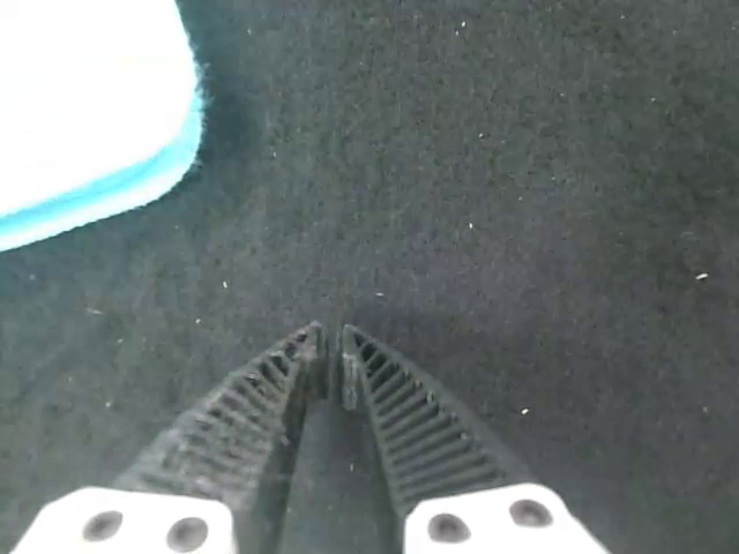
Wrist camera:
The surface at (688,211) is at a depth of 14.7 cm.
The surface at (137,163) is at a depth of 14.4 cm.
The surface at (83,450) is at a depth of 13.7 cm.
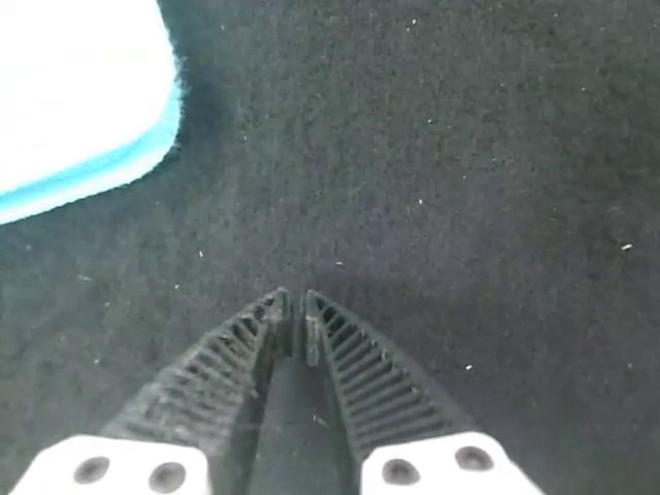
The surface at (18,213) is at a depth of 14.3 cm.
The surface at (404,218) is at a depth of 14.7 cm.
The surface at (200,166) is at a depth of 14.7 cm.
